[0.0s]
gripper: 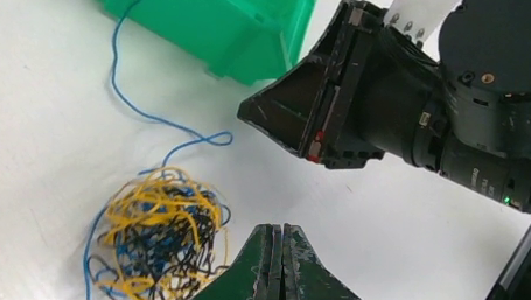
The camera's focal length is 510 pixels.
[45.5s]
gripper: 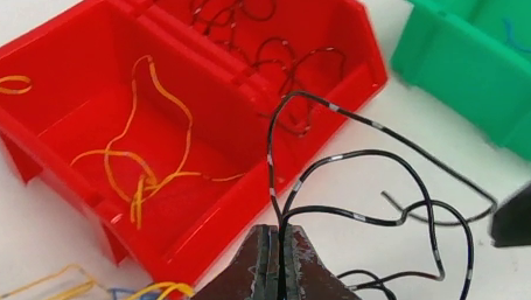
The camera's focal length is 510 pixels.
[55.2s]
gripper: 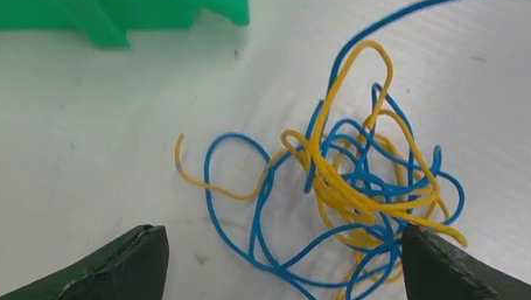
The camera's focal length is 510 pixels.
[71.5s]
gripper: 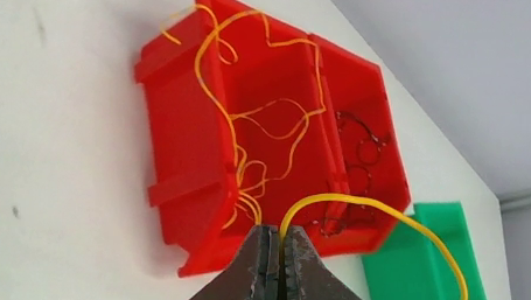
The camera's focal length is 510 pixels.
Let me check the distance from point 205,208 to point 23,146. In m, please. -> 0.109 m
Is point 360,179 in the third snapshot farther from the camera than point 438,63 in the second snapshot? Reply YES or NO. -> NO
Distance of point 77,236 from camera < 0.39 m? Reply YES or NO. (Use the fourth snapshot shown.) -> YES
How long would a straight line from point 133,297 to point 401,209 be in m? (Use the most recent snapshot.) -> 0.263 m
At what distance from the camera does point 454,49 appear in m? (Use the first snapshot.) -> 0.209 m
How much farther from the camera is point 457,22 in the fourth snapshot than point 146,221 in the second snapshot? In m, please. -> 0.336 m
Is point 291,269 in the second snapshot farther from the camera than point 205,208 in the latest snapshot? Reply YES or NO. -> NO
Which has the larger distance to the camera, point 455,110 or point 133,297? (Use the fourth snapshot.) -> point 455,110
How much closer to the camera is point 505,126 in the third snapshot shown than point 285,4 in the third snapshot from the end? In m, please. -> 0.206 m
